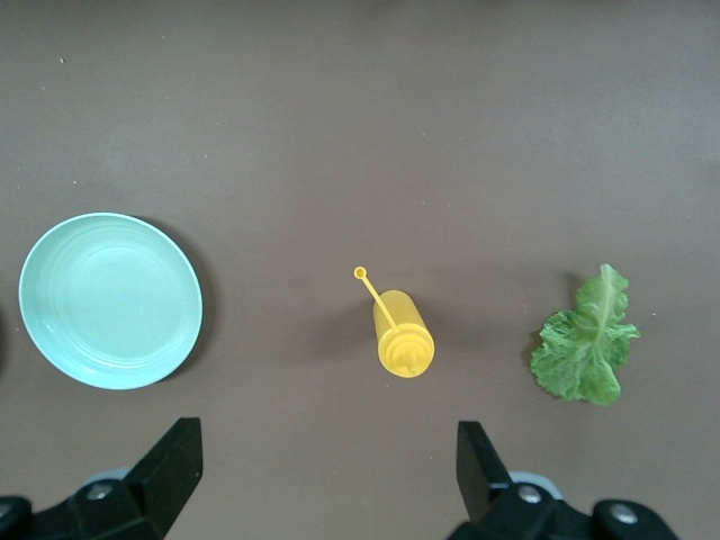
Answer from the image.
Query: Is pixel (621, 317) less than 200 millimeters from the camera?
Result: no
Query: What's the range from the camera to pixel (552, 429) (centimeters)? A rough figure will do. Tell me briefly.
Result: Pixel (552, 429) appears at a camera distance of 53 centimeters.
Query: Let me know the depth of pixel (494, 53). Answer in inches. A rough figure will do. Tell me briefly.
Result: Measured from the camera, pixel (494, 53) is 18 inches away.
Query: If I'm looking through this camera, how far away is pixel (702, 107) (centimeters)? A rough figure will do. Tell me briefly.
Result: The z-distance from the camera to pixel (702, 107) is 47 centimeters.
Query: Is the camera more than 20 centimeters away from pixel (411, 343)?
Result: yes
